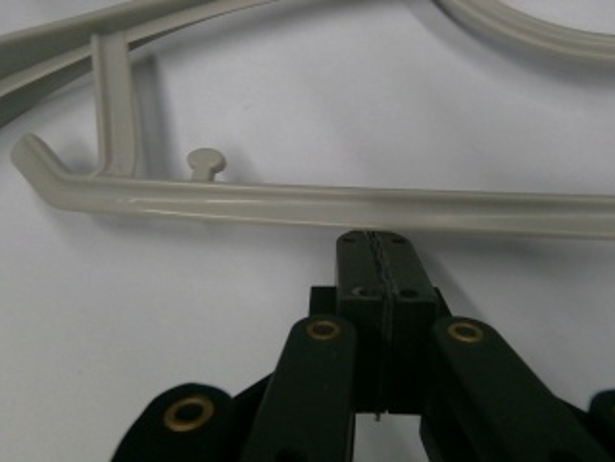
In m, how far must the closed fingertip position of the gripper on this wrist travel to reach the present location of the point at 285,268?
0.04

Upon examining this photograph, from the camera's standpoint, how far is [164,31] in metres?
0.17

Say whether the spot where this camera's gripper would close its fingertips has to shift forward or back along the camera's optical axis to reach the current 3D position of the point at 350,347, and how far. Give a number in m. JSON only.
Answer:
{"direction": "back", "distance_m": 0.045}

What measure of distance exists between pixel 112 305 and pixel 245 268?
0.05 meters

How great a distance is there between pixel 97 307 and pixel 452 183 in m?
0.14

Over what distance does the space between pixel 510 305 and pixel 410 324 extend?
0.07 m

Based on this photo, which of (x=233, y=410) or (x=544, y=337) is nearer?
(x=233, y=410)

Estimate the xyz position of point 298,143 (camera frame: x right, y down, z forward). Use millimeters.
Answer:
(-3, -33, 159)

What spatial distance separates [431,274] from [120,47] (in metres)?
0.15

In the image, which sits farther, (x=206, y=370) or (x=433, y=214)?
(x=206, y=370)

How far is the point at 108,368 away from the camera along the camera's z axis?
0.14 m

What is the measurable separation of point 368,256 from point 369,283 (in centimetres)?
1.3

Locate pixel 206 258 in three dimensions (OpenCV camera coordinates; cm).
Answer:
(-3.6, 1.0, 15.1)

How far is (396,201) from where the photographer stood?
109 mm

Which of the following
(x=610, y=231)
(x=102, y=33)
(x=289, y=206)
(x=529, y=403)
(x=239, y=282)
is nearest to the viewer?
(x=529, y=403)

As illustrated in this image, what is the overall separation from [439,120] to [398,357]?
4.14 inches

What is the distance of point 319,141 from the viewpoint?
158 mm

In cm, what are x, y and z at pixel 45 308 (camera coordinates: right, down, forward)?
(-9.7, 2.9, 16.0)

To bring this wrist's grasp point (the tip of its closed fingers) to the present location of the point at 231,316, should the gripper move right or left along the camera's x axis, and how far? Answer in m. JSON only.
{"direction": "left", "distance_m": 0.039}

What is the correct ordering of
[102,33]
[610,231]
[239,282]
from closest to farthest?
1. [610,231]
2. [239,282]
3. [102,33]

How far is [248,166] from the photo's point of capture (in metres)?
0.16

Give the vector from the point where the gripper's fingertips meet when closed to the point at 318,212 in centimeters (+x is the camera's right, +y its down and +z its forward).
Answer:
(-1.1, -1.1, 0.3)

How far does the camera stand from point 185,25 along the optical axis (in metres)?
0.17

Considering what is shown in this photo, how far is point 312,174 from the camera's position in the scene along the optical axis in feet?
0.50

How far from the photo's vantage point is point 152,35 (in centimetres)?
16.8

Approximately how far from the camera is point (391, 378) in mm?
78

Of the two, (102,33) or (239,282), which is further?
(102,33)
